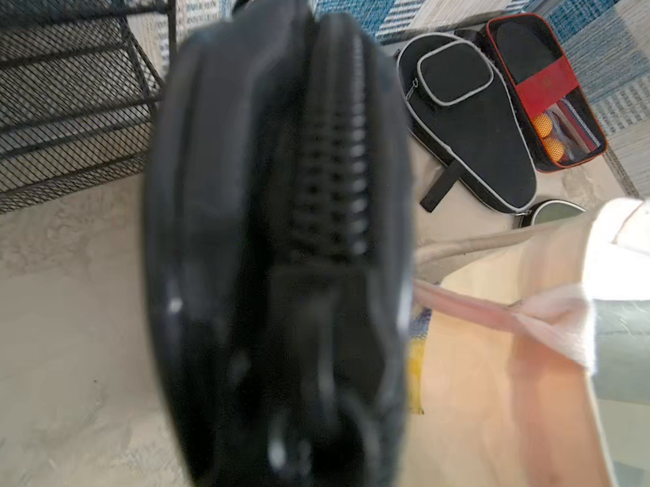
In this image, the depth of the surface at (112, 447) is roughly 285 millimeters.
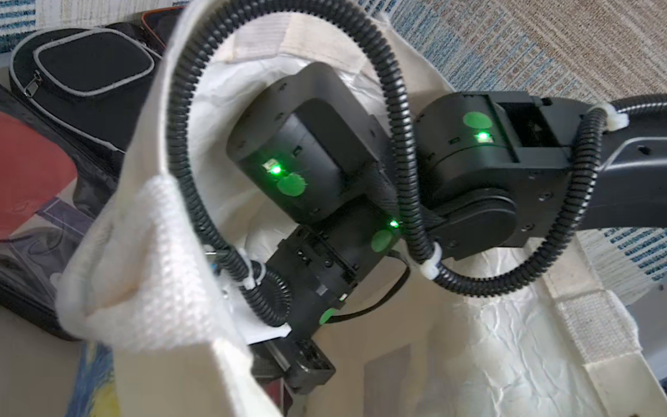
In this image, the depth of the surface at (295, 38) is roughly 196 millimeters.
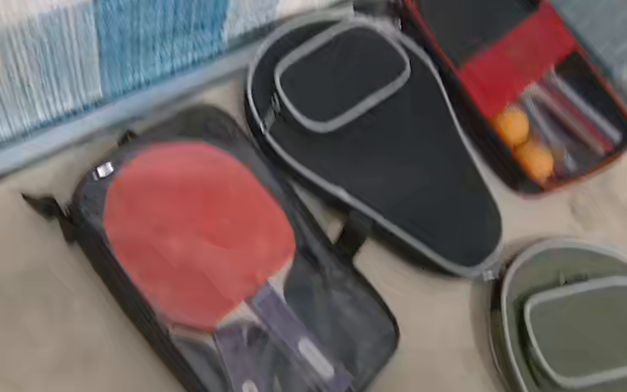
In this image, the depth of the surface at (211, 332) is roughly 405 millimeters.
